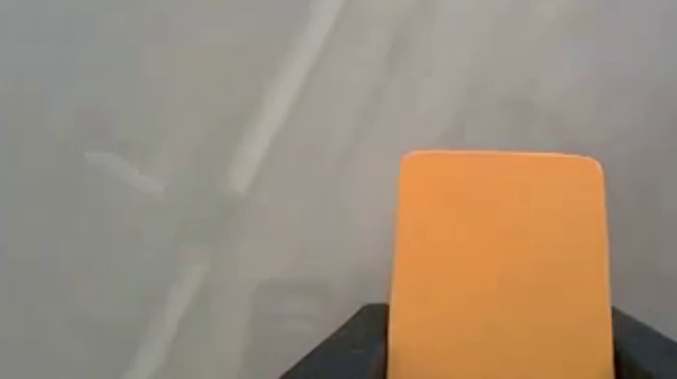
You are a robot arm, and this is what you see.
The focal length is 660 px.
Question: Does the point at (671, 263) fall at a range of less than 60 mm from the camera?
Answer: No.

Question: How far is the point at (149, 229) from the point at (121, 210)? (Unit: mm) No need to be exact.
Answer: 8 mm.

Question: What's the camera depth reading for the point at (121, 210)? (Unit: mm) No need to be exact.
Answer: 167 mm.

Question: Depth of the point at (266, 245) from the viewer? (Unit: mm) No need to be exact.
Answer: 161 mm.

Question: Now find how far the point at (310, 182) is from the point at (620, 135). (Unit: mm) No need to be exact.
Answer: 74 mm.

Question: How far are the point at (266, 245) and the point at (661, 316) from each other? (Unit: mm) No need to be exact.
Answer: 95 mm.

